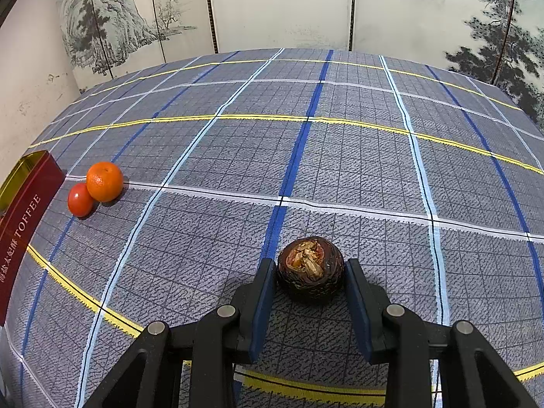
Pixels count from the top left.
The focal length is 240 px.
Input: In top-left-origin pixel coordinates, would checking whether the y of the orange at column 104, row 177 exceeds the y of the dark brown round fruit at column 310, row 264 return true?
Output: no
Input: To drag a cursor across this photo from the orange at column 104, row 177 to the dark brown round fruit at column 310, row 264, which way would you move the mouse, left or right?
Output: right
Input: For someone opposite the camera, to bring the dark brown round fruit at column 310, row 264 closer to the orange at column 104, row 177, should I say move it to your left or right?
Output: right
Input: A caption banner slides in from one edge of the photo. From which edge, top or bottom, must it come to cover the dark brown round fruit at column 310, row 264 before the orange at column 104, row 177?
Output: bottom
